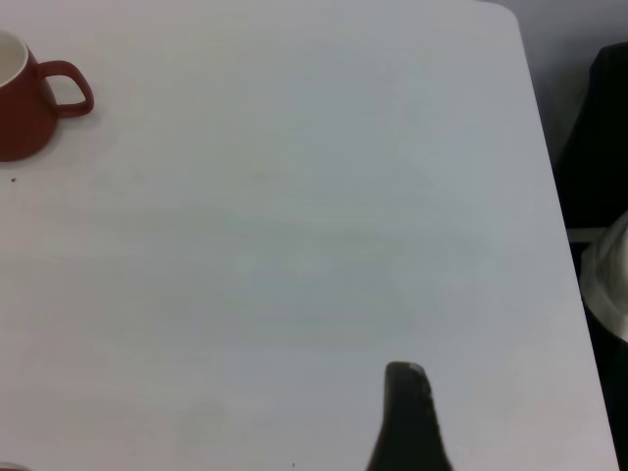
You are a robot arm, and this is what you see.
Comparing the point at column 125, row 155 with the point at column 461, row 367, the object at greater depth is the point at column 125, row 155.
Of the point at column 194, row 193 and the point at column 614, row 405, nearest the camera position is the point at column 194, row 193.
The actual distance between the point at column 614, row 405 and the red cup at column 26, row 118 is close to 77.5 centimetres.
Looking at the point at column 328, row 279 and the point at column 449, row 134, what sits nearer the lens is the point at column 328, row 279.
